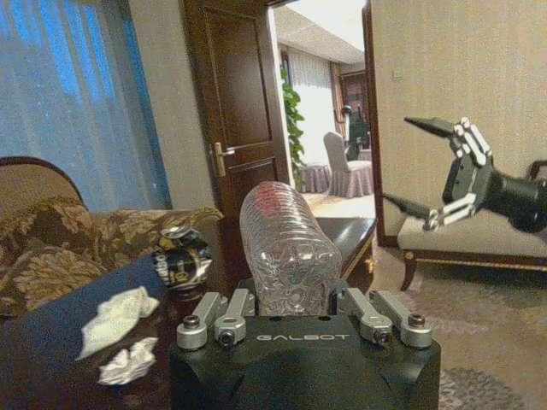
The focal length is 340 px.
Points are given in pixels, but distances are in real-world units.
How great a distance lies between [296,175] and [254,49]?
5.788ft

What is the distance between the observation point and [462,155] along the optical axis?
41.5cm

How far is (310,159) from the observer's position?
4.958 meters

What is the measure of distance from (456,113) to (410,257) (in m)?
1.086

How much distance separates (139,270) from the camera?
68.9 cm

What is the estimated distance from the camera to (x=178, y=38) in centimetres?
228.6

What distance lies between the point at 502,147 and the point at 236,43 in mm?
2012

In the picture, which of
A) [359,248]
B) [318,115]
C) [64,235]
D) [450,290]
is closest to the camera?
[359,248]

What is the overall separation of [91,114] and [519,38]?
304.6cm

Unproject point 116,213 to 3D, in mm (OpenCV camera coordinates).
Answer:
(-835, 19, 1771)

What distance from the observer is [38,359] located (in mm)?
433

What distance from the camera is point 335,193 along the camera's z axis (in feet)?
15.422

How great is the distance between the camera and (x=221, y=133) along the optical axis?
7.912ft

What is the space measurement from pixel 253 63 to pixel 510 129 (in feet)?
6.194

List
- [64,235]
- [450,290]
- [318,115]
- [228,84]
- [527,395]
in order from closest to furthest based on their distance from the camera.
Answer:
[527,395], [64,235], [450,290], [228,84], [318,115]

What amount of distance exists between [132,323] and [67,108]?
2.608 m

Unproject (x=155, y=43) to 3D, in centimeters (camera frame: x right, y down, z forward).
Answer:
(-84.6, -118.6, 238.2)

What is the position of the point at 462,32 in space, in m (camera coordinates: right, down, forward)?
(1.239, -1.165, 2.199)

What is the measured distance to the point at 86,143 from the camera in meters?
2.614

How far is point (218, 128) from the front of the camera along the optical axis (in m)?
2.382

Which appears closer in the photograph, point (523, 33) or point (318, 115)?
point (523, 33)

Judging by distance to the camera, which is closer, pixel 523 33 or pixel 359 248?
pixel 359 248

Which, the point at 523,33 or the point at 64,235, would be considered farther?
the point at 523,33
